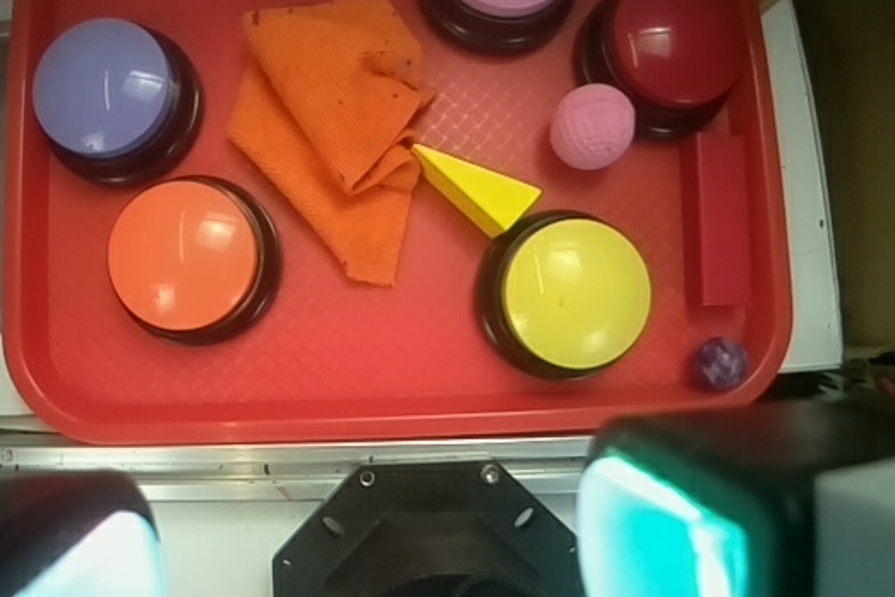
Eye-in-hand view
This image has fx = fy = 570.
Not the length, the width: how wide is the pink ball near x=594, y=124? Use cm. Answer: ~3.9 cm
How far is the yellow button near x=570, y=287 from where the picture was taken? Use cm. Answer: ~27.1 cm
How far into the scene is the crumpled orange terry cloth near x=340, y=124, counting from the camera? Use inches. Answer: ~10.9 in
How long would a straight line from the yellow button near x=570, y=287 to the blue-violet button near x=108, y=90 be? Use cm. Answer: ~24.3 cm
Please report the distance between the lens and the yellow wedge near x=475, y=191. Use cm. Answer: ~27.5 cm
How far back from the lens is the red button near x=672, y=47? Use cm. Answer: ~27.4 cm
